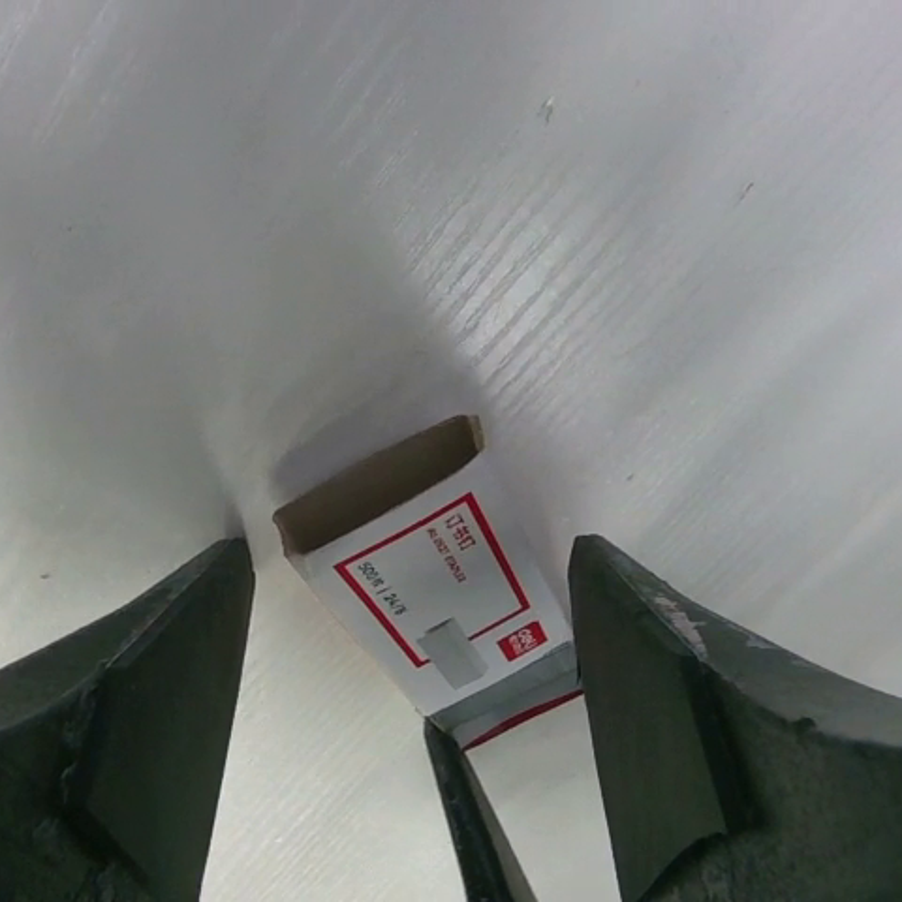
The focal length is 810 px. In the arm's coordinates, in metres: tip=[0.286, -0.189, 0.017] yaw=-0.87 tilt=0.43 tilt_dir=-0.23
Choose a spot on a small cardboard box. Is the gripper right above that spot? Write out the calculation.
Small cardboard box: pixel (408, 553)
Going straight down, the gripper lands at: (408, 554)
Gap right in the image ~ -0.002 m
Gap up in the image ~ 0.006 m
Image right, in the arm's axes = (cos(yaw), sin(yaw)) = (cos(-0.87), sin(-0.87)) = (0.645, -0.764)
Image up, in the arm's axes = (-sin(yaw), cos(yaw)) = (0.764, 0.645)
Move = gap right * image right + gap up * image up = -0.002 * (0.645, -0.764) + 0.006 * (0.764, 0.645) = (0.003, 0.005) m
Target = tip + move = (0.286, -0.189) + (0.003, 0.005) = (0.289, -0.184) m
Distance to move = sqrt(0.003**2 + 0.005**2) = 0.006 m
Lined up (within 0.02 m)? 0.006 < 0.02, so yes
